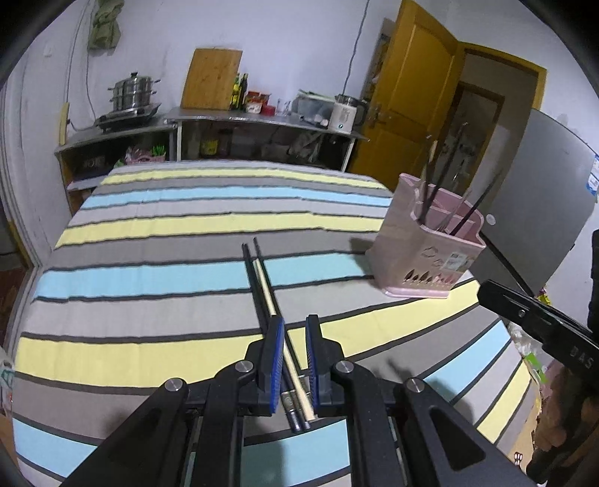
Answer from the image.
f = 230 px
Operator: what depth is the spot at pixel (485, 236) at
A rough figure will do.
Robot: Approximately 87 centimeters.
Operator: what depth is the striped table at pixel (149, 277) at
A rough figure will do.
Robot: Approximately 23 centimeters.
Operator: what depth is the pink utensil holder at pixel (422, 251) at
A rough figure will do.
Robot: Approximately 25 centimeters.
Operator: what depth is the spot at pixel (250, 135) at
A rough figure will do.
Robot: Approximately 134 centimeters.
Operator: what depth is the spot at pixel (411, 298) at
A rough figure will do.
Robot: Approximately 30 centimeters.
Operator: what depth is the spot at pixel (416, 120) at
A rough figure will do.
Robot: Approximately 136 centimeters.
